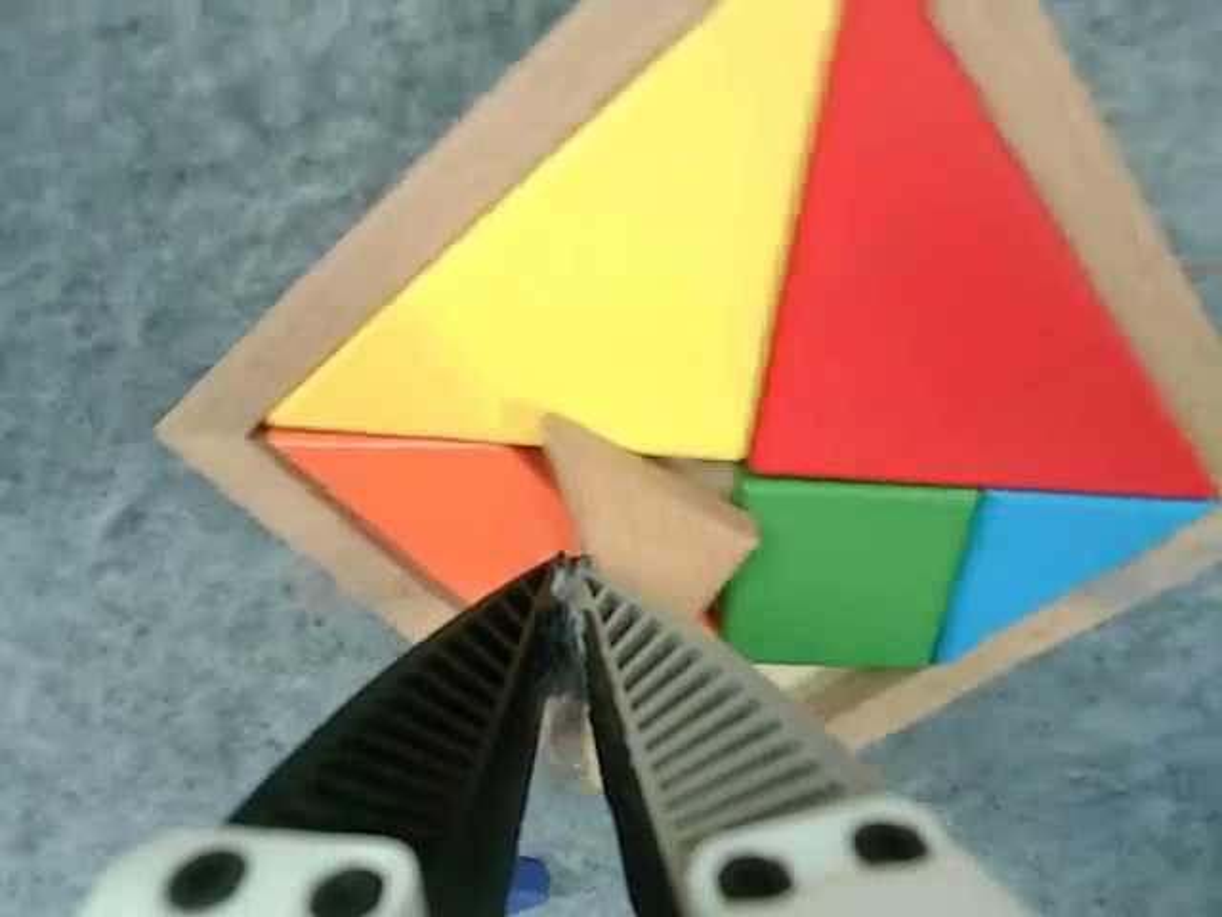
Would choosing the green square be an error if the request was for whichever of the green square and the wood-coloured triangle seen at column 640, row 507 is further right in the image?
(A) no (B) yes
(A)
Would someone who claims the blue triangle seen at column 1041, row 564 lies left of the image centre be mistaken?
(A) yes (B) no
(A)
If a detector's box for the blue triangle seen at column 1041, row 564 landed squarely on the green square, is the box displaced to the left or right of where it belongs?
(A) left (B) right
(A)
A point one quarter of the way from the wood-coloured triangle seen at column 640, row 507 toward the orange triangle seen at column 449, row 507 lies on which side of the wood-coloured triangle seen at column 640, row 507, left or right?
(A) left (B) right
(A)
